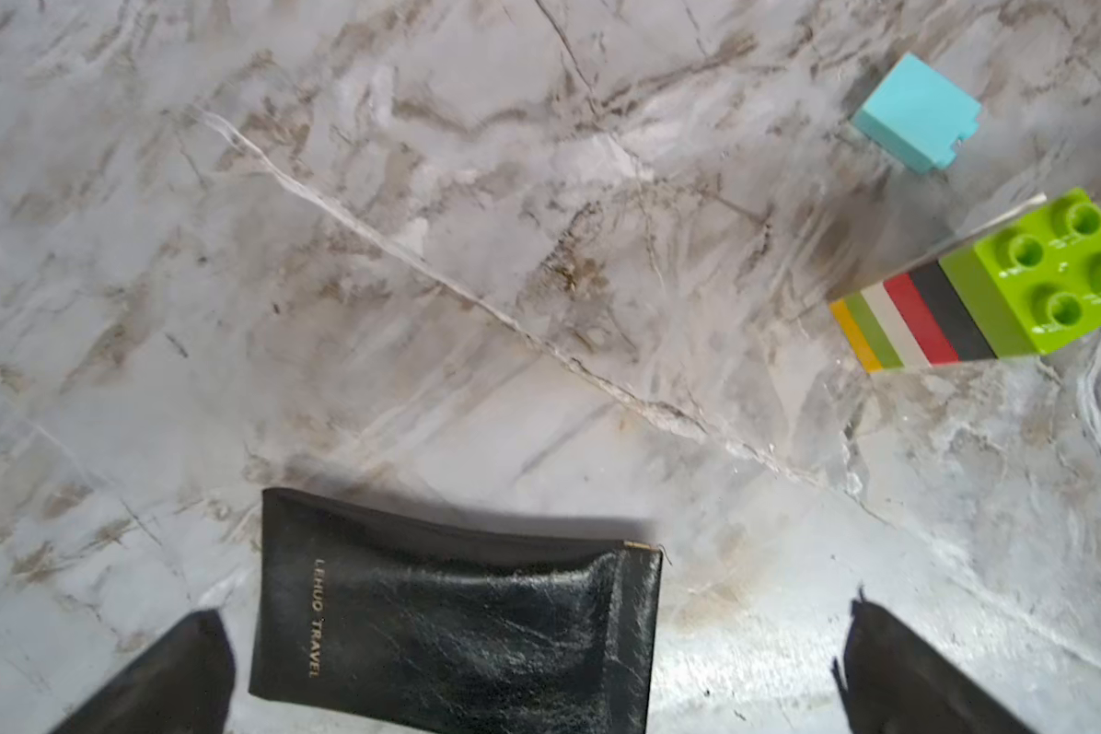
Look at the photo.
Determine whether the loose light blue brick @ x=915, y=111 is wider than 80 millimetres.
no
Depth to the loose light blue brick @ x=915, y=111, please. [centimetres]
about 27.6 centimetres
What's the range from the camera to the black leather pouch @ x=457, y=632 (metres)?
about 0.262 metres
